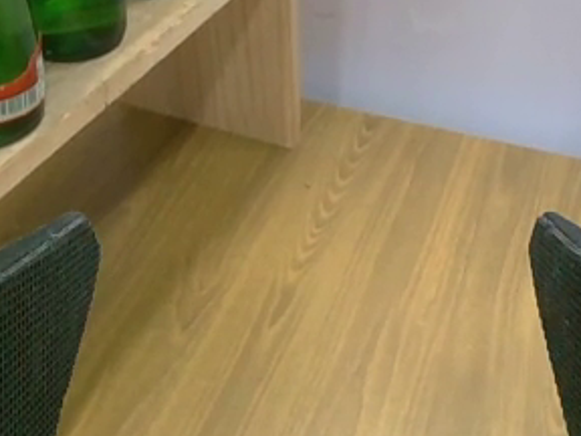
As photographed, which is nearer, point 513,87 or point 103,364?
point 103,364

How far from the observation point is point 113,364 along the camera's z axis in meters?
0.573

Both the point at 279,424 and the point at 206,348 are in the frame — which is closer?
the point at 279,424

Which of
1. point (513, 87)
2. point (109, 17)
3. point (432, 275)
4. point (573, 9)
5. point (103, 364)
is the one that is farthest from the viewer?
point (513, 87)

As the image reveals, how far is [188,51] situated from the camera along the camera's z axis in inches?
28.59

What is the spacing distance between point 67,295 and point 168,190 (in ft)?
1.880

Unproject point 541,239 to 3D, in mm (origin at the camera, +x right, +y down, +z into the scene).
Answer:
(46, 4, 144)

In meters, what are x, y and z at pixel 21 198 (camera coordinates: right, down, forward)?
(-0.233, -0.018, 0.704)

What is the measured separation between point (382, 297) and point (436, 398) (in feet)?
0.310

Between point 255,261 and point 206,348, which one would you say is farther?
point 255,261

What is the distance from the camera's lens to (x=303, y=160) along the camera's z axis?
734 millimetres

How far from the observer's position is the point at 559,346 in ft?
0.437

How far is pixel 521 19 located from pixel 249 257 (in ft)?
1.112

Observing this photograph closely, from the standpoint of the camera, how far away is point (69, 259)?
0.461ft

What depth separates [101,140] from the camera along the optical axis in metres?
0.763

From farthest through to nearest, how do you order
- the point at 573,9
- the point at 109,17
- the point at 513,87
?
the point at 513,87
the point at 573,9
the point at 109,17

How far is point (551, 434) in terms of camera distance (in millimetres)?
517

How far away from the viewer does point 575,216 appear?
2.188 ft

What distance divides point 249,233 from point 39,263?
53.8cm

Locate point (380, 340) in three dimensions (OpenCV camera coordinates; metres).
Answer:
(0.065, 0.087, 0.579)

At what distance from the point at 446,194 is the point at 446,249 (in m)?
0.067

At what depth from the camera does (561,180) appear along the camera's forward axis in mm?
701

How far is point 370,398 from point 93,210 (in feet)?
0.966
